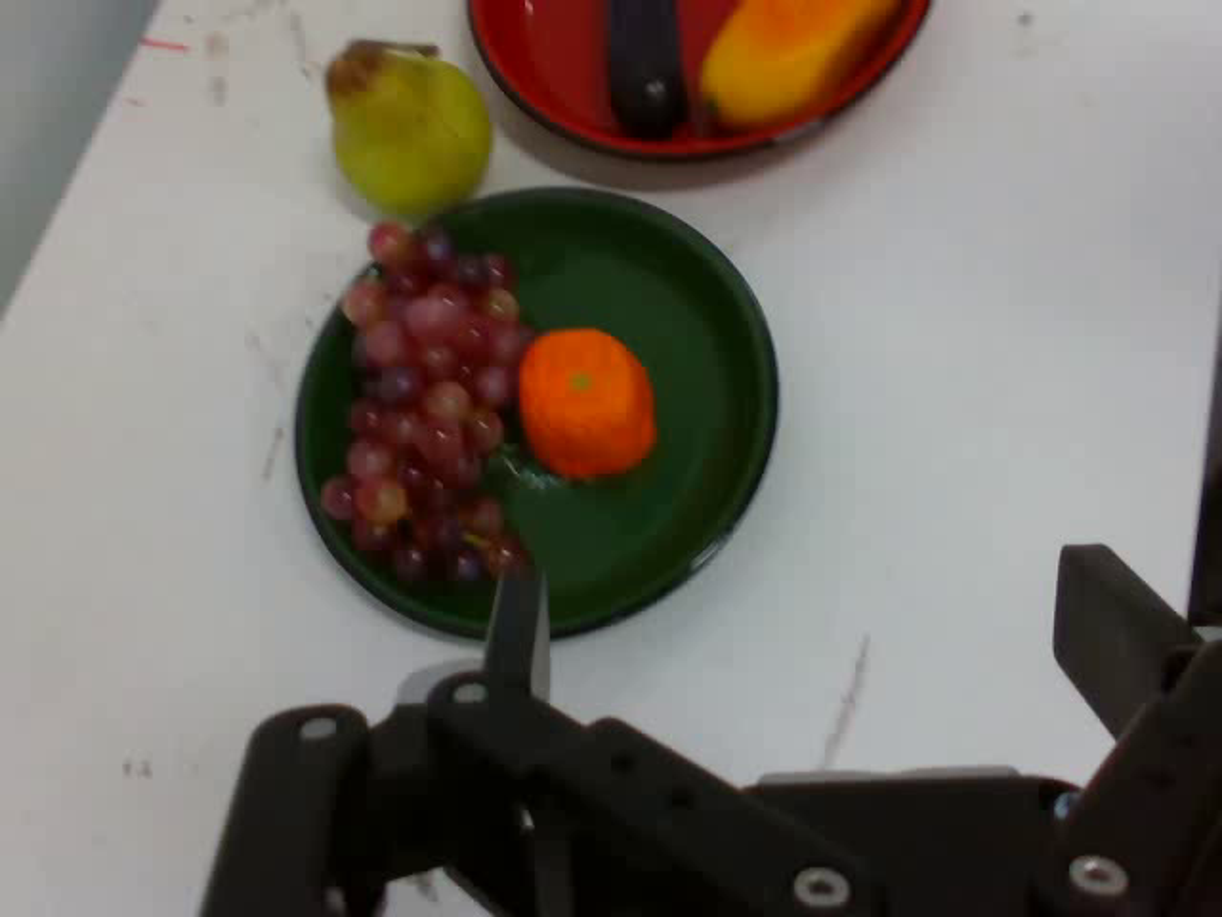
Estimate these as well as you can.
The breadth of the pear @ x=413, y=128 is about 2.9 inches.
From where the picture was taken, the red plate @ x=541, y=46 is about 25.0 inches away.
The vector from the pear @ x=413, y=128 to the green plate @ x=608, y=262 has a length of 4.3 inches.
